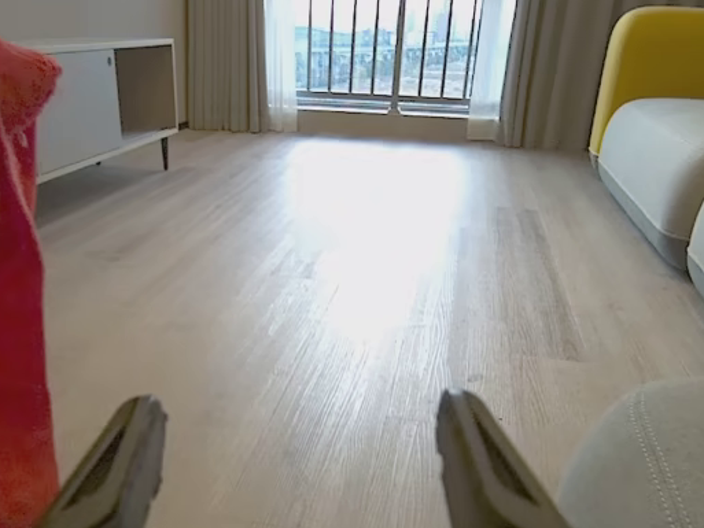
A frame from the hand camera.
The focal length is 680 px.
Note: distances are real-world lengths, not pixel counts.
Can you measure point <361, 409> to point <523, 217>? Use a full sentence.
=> The real-world distance between point <361, 409> and point <523, 217> is approximately 1.21 m.
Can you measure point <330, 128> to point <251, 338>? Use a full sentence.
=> The real-world distance between point <330, 128> and point <251, 338> is approximately 2.27 m.
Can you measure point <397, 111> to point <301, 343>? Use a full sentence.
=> The real-world distance between point <397, 111> and point <301, 343> is approximately 2.28 m.
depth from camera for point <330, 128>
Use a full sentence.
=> The depth at point <330, 128> is 3.40 m.
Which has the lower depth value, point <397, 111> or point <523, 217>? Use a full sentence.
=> For point <397, 111> versus point <523, 217>, closer to the camera is point <523, 217>.
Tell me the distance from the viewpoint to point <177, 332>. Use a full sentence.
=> Looking through the camera, point <177, 332> is about 1.29 m away.
